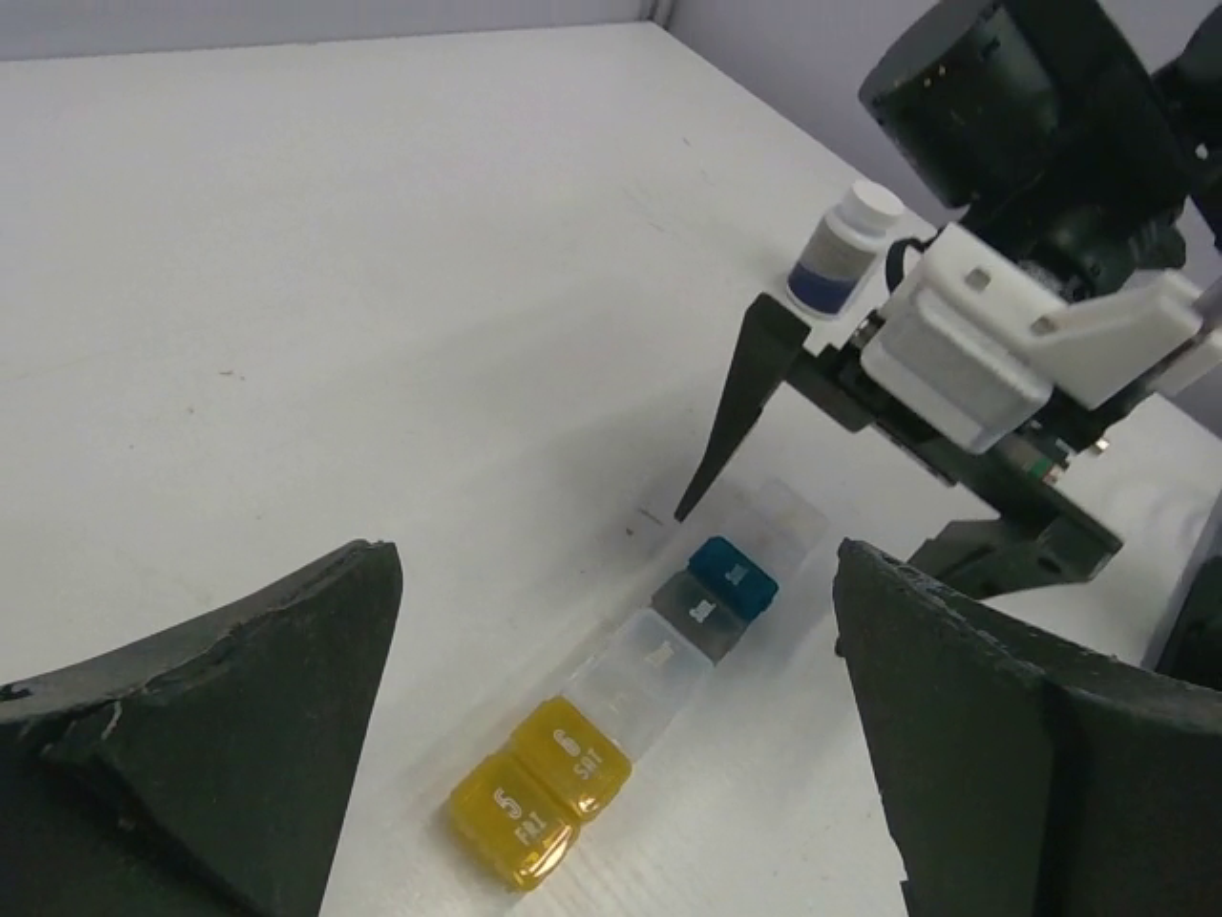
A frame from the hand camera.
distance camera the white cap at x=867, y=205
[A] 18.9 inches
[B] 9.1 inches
[A]
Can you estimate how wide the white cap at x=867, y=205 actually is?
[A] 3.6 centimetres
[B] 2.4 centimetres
[A]
